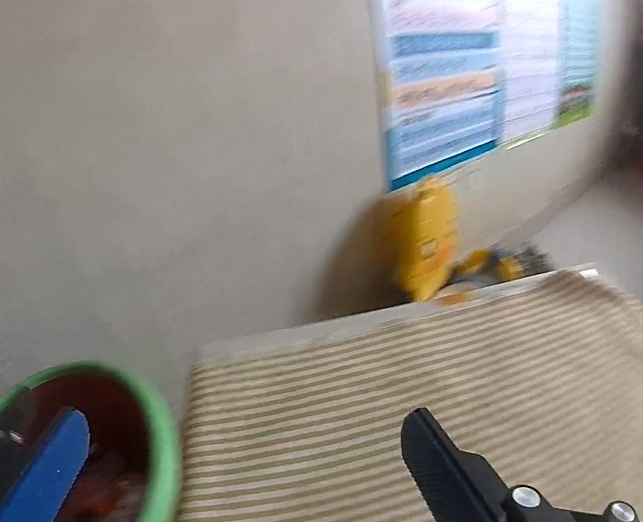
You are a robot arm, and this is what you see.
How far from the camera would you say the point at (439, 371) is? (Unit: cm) About 35.0 cm from the camera.
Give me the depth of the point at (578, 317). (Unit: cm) Maybe 39.0 cm.
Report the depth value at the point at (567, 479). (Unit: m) About 0.252 m from the camera.
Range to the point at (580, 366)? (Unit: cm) Around 33.9 cm.
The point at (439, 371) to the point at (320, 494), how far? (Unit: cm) My estimate is 15.6 cm.
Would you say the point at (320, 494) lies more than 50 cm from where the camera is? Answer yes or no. No.
